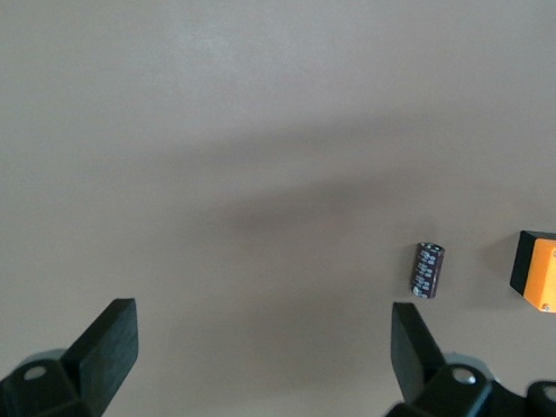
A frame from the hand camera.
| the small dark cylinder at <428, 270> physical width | 3.4 centimetres |
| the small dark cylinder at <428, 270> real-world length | 6.8 centimetres |
